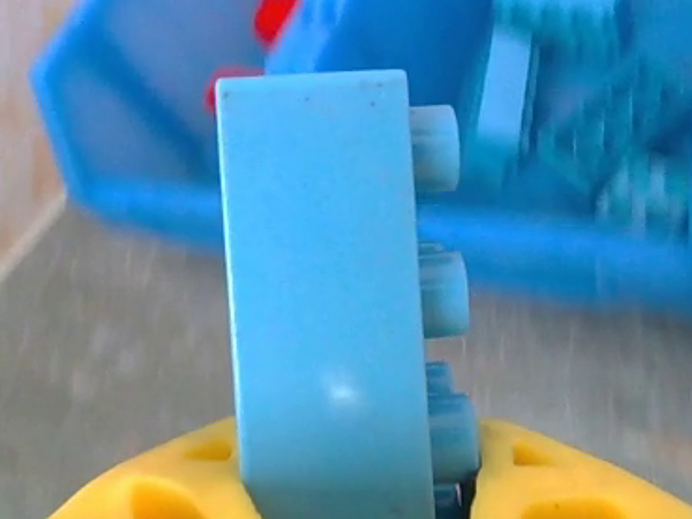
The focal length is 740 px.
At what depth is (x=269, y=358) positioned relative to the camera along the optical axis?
0.077m

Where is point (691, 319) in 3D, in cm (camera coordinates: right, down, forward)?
(13.3, 2.3, 27.7)

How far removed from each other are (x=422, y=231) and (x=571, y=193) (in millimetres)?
79

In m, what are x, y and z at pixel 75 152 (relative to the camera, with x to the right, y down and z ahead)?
(-0.133, -0.053, 0.364)

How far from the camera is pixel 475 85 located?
372 millimetres

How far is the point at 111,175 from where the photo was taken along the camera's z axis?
1.260 ft

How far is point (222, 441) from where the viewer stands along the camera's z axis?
88 millimetres

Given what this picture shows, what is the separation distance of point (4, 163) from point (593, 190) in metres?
0.407

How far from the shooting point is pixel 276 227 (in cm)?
7.6

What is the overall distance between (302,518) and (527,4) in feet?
1.078

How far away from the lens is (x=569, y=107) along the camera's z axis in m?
0.344

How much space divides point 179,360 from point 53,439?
0.244ft

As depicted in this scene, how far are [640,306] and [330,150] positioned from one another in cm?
24.5

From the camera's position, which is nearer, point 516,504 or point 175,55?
point 516,504

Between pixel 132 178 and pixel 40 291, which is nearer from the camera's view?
pixel 132 178

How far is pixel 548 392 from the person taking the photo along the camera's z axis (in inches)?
11.30

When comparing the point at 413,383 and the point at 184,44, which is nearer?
the point at 413,383

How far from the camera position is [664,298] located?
9.88 inches

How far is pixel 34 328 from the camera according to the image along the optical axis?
1.395 feet

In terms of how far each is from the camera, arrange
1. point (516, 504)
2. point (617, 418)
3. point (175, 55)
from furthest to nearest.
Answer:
point (175, 55)
point (617, 418)
point (516, 504)

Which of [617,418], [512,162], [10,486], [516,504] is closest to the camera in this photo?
[516,504]

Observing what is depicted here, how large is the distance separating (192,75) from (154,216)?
0.108 meters

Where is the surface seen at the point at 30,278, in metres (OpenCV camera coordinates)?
(-0.187, 0.010, 0.450)
